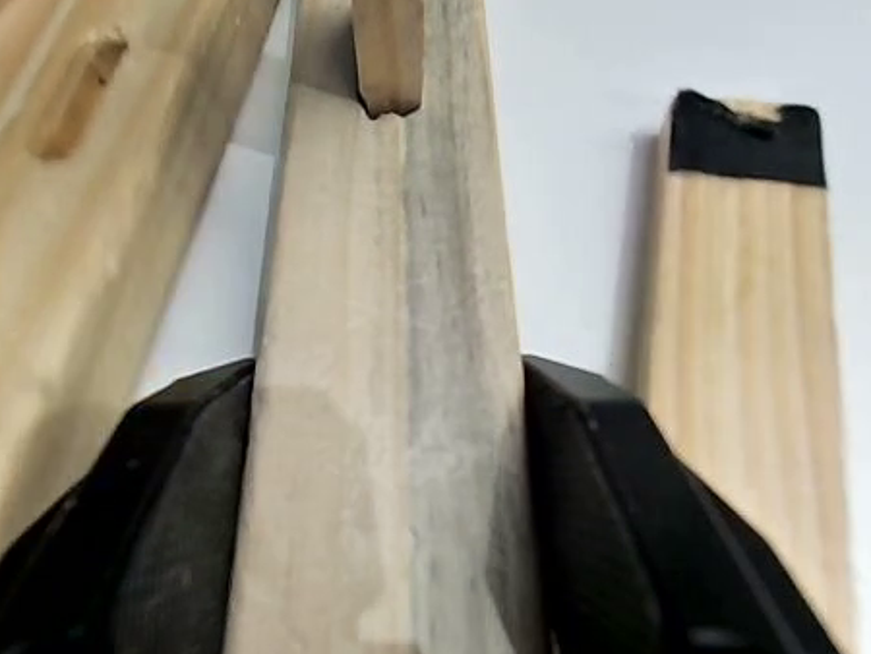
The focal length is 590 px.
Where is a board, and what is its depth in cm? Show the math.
Location: (740, 389)
Opposite edges: (639, 382), (836, 370)
Size in the image = √((836 - 639)² + (382 - 370)²) = 197 px
Real size ≈ 3.0 cm
Distance = focal length × real size / size in the image = 590 × 3.0 / 197 = 9.0 cm
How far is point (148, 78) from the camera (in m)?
0.107
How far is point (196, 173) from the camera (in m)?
0.115
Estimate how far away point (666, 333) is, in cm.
9.6
